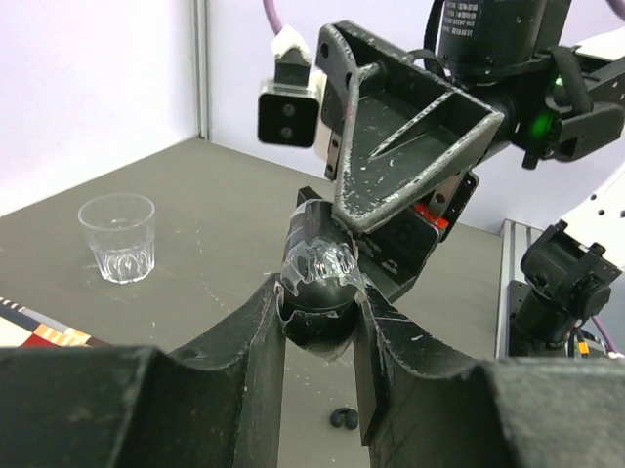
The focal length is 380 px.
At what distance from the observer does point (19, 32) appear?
0.532m

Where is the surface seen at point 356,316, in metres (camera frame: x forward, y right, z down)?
(0.111, 0.011, 0.024)

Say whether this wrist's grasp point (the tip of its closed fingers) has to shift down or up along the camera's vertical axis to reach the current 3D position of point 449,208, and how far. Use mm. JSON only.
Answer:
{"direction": "up", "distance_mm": 33}

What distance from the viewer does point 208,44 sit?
2.749 feet

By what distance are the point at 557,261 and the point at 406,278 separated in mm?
286

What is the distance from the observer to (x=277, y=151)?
2.890ft

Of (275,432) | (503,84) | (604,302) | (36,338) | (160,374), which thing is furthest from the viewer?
(604,302)

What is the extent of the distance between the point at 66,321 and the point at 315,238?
0.424 metres

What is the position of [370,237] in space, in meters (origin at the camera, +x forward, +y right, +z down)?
(0.239, 0.033, 0.002)

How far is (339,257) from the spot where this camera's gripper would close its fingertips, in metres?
0.037

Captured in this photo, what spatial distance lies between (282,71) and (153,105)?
2.137 ft

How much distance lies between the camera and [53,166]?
0.637 m

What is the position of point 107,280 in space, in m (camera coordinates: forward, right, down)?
(0.483, -0.267, 0.058)

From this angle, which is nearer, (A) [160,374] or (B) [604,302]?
(A) [160,374]

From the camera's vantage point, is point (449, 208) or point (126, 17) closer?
point (449, 208)

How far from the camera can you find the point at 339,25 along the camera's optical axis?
187mm

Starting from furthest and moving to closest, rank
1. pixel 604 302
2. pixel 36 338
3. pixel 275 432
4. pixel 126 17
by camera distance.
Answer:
1. pixel 126 17
2. pixel 604 302
3. pixel 36 338
4. pixel 275 432

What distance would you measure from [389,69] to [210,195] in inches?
22.22

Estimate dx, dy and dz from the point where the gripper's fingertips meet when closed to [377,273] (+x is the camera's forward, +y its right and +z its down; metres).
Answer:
(0.077, 0.035, 0.004)

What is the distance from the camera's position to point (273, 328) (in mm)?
99

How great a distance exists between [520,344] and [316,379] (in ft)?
0.862

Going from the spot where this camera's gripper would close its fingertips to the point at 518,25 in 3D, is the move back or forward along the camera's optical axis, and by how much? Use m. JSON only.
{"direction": "forward", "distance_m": 0.056}

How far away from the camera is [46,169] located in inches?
24.74

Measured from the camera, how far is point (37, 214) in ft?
1.891

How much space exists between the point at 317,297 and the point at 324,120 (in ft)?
0.518

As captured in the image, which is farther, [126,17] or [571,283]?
[126,17]

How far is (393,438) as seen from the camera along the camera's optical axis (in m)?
0.063
